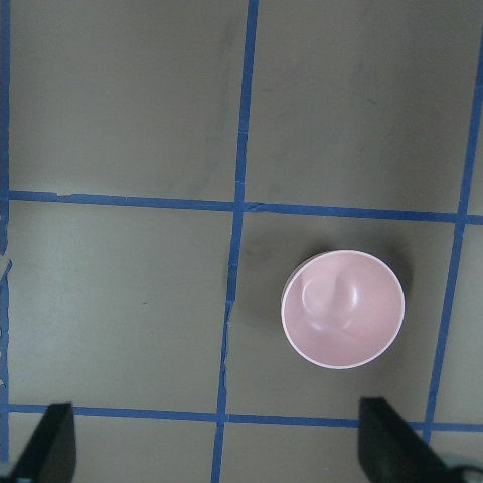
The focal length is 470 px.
hmm, the small deep pink bowl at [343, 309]... left of my hand or right? Format: JSON
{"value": "right"}
Say the depth of the small deep pink bowl. Report lengths in cm. Format: JSON
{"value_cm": 49.4}
